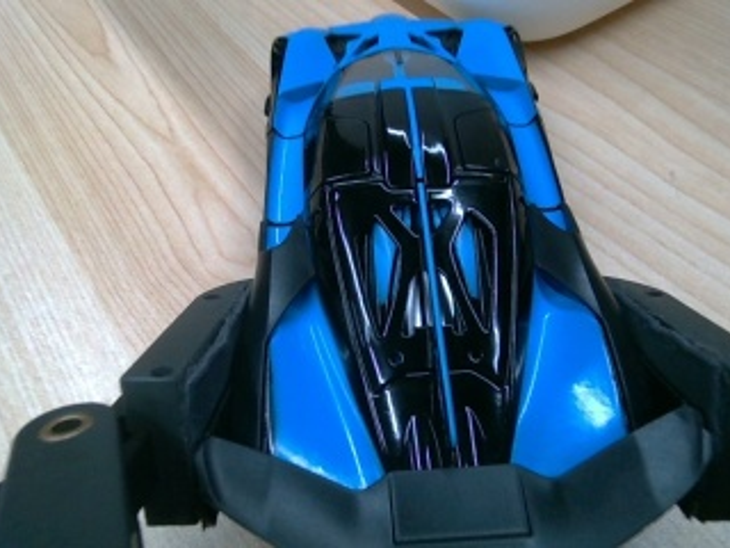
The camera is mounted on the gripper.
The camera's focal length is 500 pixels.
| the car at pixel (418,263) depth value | 0.075 m. |
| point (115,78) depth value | 0.167 m. |
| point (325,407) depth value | 0.067 m. |
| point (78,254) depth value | 0.129 m. |
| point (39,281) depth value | 0.126 m. |
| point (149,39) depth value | 0.177 m. |
